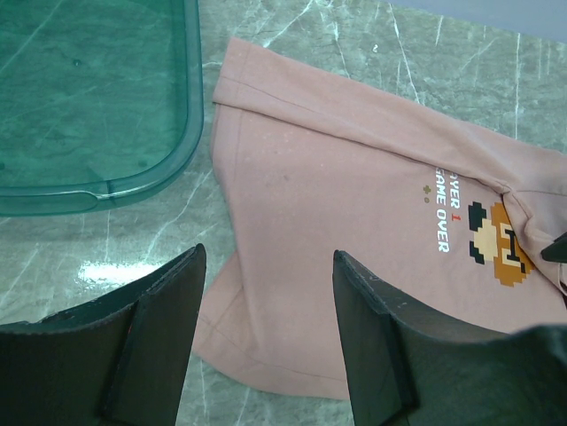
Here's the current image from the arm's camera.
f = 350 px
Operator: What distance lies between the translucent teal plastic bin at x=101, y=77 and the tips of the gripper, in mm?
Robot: 340
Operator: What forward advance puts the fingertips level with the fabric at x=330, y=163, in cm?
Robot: 23.1
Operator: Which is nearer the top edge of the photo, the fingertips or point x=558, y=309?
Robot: the fingertips
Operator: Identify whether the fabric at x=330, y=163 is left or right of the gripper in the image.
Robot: right
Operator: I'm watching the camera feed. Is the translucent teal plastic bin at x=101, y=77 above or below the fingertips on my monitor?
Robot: above
